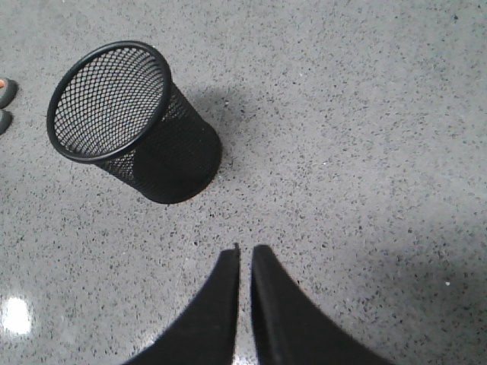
Question: Camera view: the bucket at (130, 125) left or right of the gripper?
Answer: Looks like left.

Question: How far does the TCP still need to travel forward to reach the level of the bucket? In cm, please. A rough figure will do.
Answer: Looks like 21 cm.

